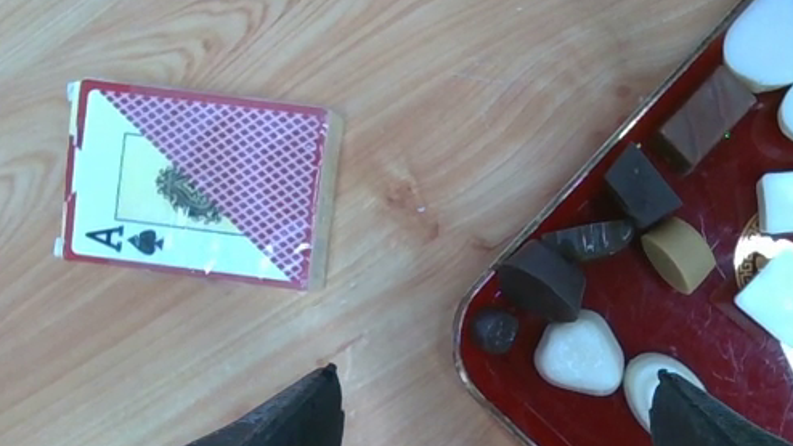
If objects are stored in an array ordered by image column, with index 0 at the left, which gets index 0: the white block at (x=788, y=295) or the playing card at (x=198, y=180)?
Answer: the playing card
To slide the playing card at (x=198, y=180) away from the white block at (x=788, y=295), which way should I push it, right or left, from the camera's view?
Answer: left
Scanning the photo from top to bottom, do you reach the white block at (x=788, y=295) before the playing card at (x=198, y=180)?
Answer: no
